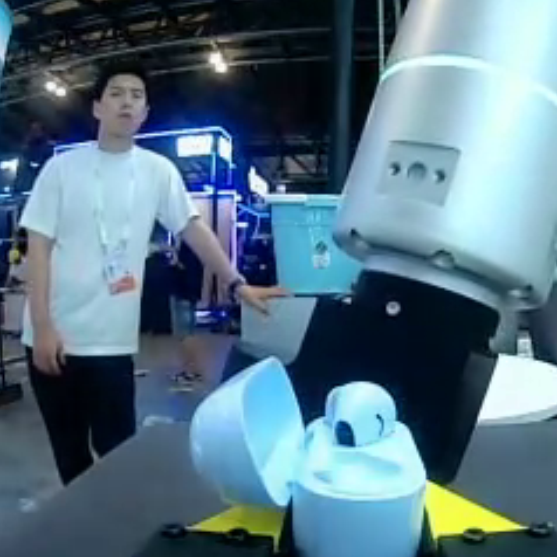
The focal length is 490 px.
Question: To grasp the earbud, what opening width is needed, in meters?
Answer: The earbud: about 0.014 m.

